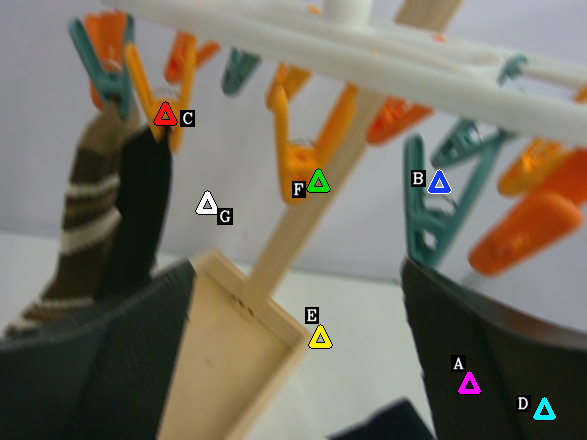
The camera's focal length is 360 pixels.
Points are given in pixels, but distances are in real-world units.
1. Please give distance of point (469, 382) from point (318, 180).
0.373 meters.
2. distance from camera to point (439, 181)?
0.722 meters.
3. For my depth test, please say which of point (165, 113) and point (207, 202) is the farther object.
Point (207, 202).
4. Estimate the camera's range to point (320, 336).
0.665 meters.
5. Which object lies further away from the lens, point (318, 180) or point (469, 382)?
Point (318, 180).
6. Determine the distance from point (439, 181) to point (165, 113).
0.647 meters.
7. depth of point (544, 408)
0.063 meters.
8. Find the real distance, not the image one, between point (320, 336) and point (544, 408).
0.628 meters.
